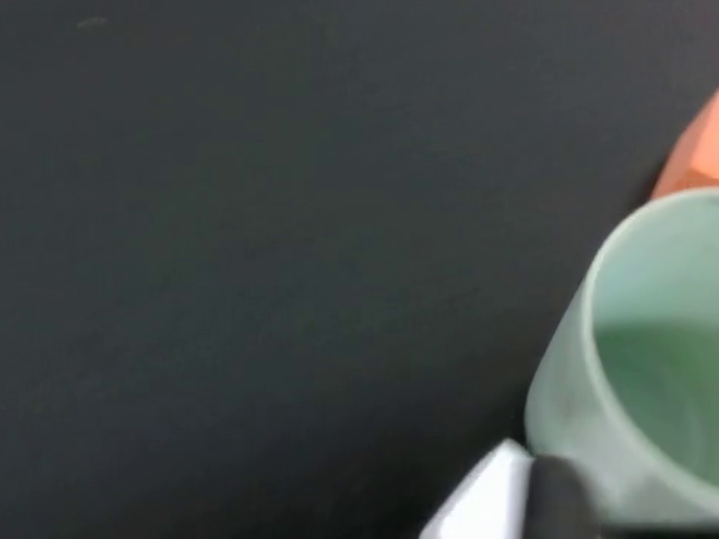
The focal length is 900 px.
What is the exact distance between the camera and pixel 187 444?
28.1 cm

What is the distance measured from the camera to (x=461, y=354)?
30.4 cm

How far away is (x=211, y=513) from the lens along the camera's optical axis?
10.69 inches

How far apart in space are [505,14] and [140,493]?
240mm

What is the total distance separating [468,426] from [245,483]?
7.4 centimetres

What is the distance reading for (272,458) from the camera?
28.1 cm

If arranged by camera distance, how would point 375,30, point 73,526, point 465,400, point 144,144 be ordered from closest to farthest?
1. point 73,526
2. point 465,400
3. point 144,144
4. point 375,30

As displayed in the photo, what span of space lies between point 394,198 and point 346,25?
0.272ft

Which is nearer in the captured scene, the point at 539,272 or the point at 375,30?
the point at 539,272

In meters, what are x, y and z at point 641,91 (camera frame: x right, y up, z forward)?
(0.112, 0.071, 0.367)

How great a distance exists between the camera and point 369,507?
0.908ft

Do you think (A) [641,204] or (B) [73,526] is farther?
(A) [641,204]

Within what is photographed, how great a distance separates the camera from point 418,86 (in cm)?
35.7

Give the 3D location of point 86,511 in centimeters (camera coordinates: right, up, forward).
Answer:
(-8.1, -7.2, 26.8)

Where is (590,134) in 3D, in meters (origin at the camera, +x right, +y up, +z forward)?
(0.089, 0.052, 0.354)

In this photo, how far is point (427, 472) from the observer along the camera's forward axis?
0.930 feet

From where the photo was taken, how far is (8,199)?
31.5 centimetres

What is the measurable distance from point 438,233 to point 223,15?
5.00 inches

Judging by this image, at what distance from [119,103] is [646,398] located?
0.214 meters

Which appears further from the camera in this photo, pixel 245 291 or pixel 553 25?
pixel 553 25

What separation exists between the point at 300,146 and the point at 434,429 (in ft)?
0.388

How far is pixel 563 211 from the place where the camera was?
13.22 inches

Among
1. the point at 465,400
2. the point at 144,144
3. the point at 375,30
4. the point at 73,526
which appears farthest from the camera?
the point at 375,30
